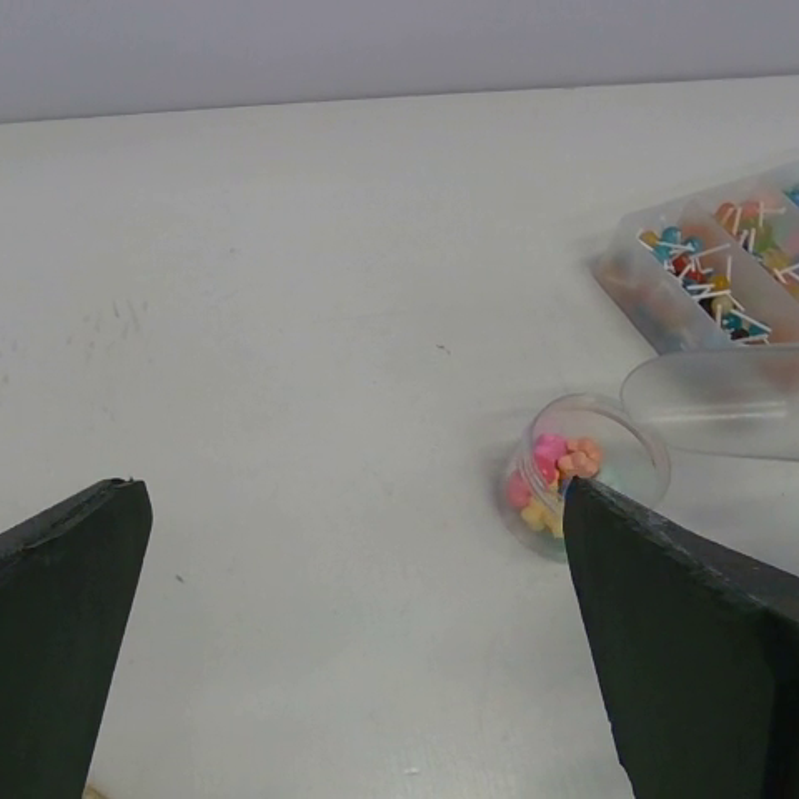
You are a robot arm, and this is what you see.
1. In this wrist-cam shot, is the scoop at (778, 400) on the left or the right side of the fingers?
right
